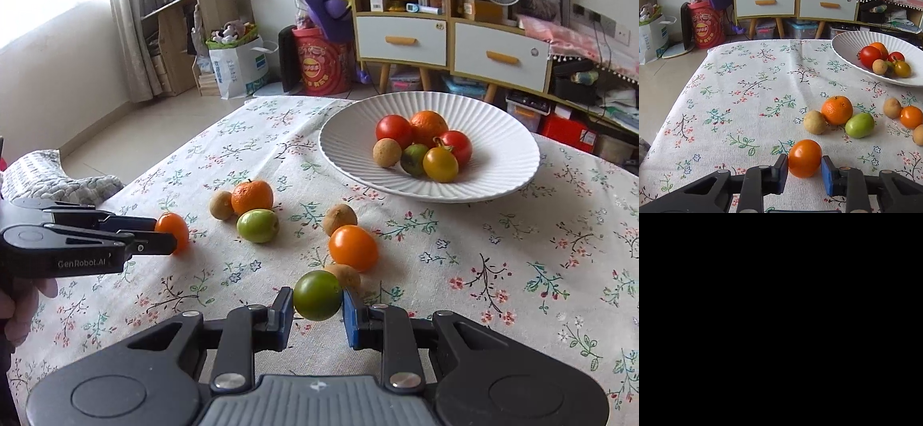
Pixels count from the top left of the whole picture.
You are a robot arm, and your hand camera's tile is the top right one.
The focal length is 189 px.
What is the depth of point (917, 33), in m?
1.09
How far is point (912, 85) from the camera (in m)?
0.23
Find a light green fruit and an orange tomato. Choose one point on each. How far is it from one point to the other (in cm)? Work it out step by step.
Light green fruit: pixel (859, 125), depth ≈ 20.2 cm
Orange tomato: pixel (805, 158), depth ≈ 14.8 cm
Offset across the image ≈ 6.5 cm
Depth offset = 20.2 - 14.8 = 5.4 cm
Straight-line distance = √(offset across the image² + depth offset²) = √(6.5² + 5.4²) = 8.5 cm
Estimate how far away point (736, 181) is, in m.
0.09
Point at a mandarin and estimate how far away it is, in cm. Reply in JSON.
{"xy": [837, 110], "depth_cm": 20.8}
